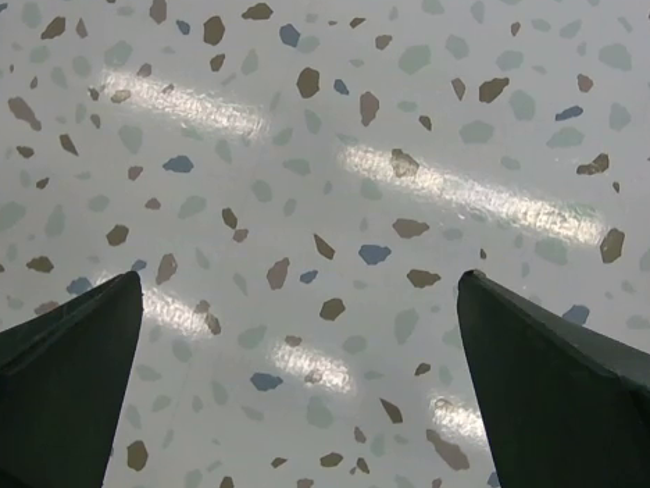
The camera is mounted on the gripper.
- Does the camera see the surface at x=511, y=487 at a greater distance than the surface at x=439, y=209?
a. Yes b. No
- b
- How far away from the viewer does the surface at x=611, y=13 sit?
a. 31.9 cm b. 48.0 cm
- a
- How far off is the surface at x=400, y=389 from whoever took this picture?
a. 48.5 cm b. 33.0 cm
- b
- Estimate the camera's range to the surface at x=399, y=274.
a. 33.0 cm b. 70.3 cm c. 22.7 cm d. 48.2 cm
- a
- What's the z-distance of the surface at x=221, y=250 from the camera?
a. 17.2 cm b. 67.5 cm c. 133.9 cm d. 34.0 cm
- d
- Checking: how far is the surface at x=192, y=170 from my camera right now?
a. 16.6 cm b. 70.5 cm c. 34.2 cm d. 8.0 cm
- c
